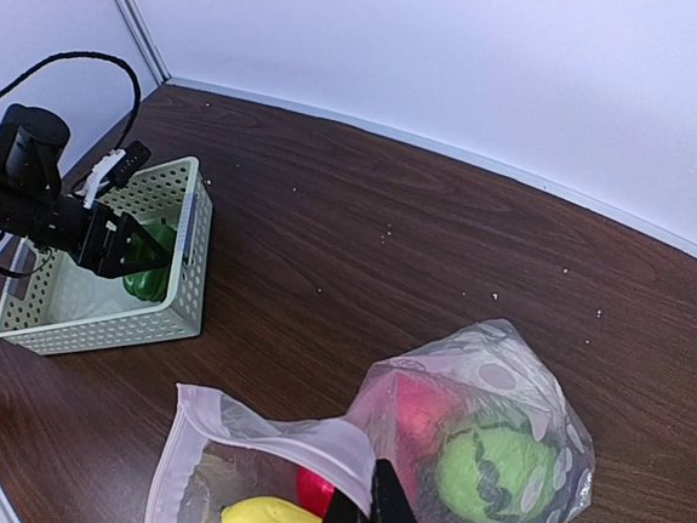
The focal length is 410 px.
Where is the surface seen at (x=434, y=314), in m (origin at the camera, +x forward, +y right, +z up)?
(0.396, 0.084, -0.052)

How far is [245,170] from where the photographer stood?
55.7cm

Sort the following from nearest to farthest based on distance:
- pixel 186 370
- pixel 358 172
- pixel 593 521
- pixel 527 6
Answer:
1. pixel 593 521
2. pixel 527 6
3. pixel 186 370
4. pixel 358 172

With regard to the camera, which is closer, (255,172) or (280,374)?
(280,374)

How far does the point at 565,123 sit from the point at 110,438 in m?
0.61

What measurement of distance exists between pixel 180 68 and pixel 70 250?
22.10 inches

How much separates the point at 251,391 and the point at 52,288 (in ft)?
1.20

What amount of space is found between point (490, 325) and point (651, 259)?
0.22 m

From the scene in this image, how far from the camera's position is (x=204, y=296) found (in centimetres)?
45.6

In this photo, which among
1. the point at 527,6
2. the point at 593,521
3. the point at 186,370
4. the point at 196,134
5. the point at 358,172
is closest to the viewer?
the point at 593,521

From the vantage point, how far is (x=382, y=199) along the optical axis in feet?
1.59

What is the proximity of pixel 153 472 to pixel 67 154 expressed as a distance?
65.5 cm

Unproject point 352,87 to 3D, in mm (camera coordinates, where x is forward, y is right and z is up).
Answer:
(549, 4, 245)

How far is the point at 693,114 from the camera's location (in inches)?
11.30

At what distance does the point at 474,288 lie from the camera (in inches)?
15.89

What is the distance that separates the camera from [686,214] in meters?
0.37

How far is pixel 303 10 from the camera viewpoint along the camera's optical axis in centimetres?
47.8

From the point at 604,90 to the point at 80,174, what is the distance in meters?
0.83

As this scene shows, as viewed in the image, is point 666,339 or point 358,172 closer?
point 666,339

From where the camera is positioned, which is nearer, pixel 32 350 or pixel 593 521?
pixel 593 521

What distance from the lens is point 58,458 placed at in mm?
367

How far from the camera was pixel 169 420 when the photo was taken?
37.9 cm

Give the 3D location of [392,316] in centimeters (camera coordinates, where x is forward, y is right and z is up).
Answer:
(40.4, 4.3, -5.4)
